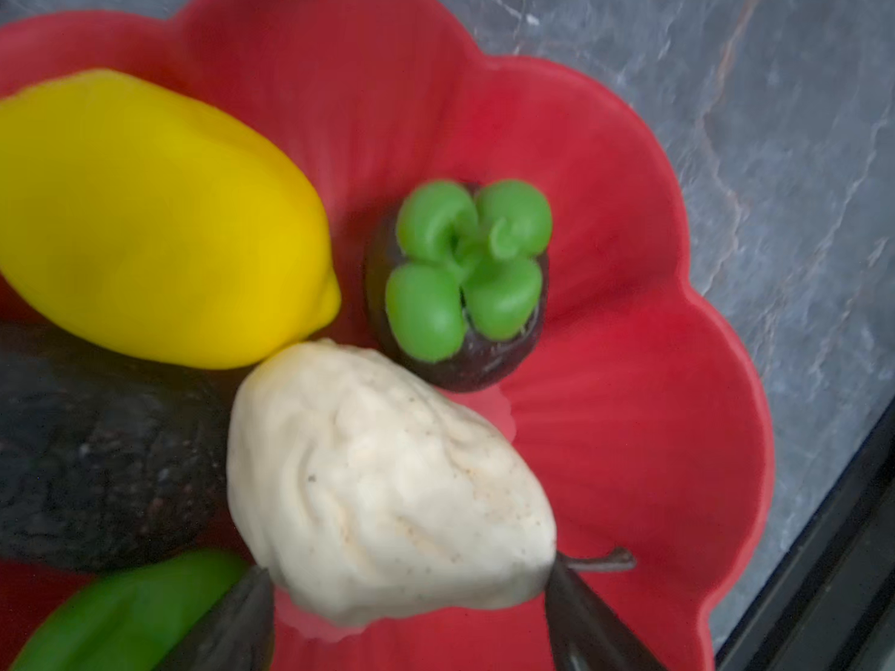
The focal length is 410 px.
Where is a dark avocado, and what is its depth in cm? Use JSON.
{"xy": [34, 436], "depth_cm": 8.8}
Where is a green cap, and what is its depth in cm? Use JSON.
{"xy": [467, 260], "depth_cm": 10.2}
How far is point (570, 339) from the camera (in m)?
0.15
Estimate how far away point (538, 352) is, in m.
0.15
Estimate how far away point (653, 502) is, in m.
0.13
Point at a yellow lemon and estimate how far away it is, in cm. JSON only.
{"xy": [134, 215], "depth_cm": 8.5}
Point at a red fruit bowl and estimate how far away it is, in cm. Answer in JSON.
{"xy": [652, 424], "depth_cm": 13.5}
